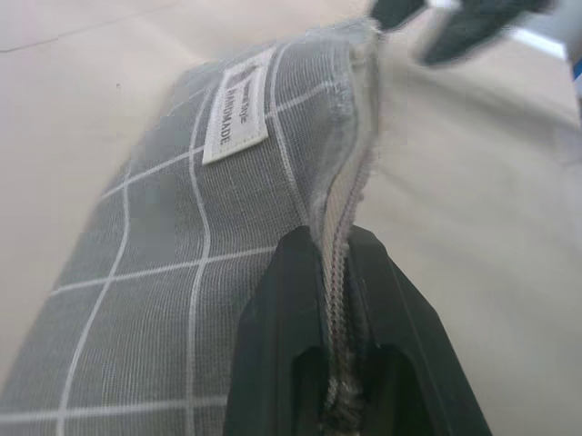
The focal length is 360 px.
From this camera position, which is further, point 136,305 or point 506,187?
point 506,187

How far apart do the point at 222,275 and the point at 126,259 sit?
4.1 centimetres

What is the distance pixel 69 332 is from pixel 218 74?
115 millimetres

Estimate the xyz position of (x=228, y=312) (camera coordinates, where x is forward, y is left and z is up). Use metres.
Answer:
(0.091, 0.016, -0.024)

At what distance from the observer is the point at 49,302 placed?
0.11m

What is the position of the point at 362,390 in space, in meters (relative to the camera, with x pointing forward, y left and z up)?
(0.061, -0.012, -0.029)

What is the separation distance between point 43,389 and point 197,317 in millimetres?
44

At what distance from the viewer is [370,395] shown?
5.9cm

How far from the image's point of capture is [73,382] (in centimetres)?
9.2

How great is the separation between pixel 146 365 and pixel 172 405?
0.01m

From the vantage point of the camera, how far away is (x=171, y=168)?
0.13 metres

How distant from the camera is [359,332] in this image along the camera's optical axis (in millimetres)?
60

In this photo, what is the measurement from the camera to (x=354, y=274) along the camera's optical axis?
0.212ft

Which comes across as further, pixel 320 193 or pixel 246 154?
pixel 246 154

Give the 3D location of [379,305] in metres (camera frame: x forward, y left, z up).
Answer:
(0.060, -0.015, -0.015)

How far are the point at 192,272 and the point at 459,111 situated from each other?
273mm

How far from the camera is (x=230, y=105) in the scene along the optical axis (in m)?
0.13

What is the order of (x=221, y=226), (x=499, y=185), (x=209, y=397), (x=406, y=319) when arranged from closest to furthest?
(x=406, y=319) < (x=209, y=397) < (x=221, y=226) < (x=499, y=185)

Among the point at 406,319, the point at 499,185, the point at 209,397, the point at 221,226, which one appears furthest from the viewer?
the point at 499,185

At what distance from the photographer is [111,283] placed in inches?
4.49

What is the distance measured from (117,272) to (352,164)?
0.09 meters

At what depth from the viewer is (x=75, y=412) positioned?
8.7 centimetres

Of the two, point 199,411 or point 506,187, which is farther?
point 506,187
